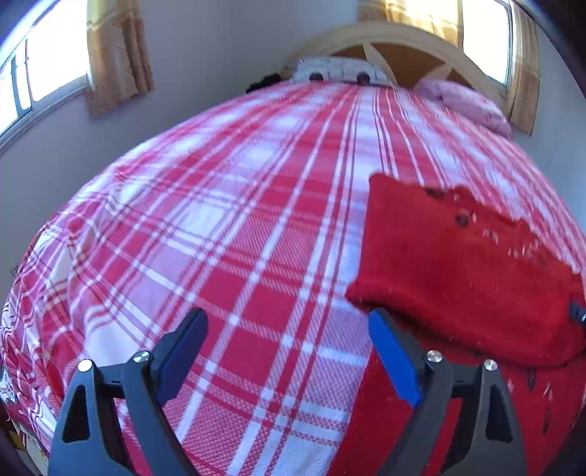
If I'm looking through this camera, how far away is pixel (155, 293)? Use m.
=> 0.165
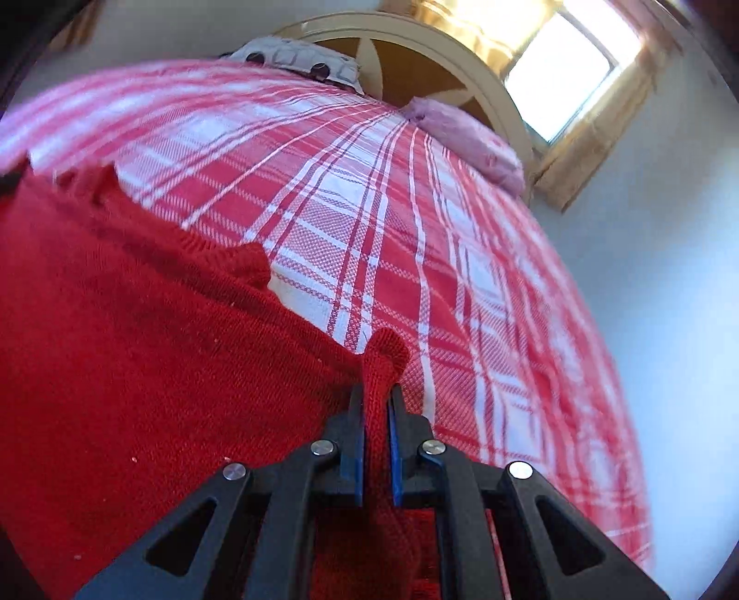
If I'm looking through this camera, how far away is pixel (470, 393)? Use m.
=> 0.165
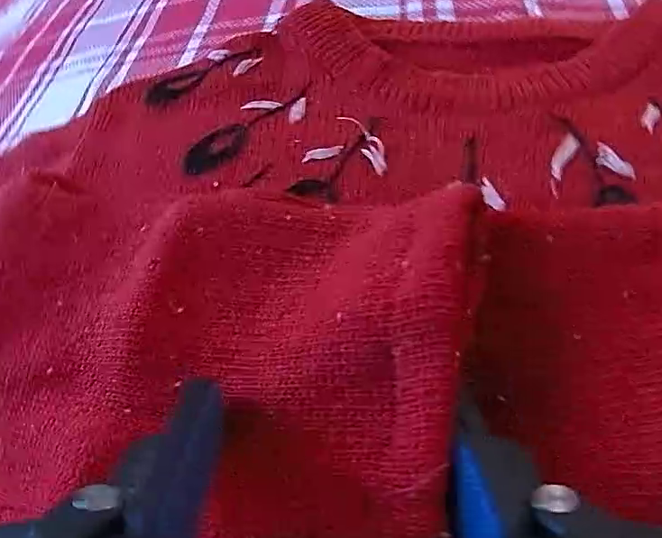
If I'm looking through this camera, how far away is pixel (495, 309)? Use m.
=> 0.117
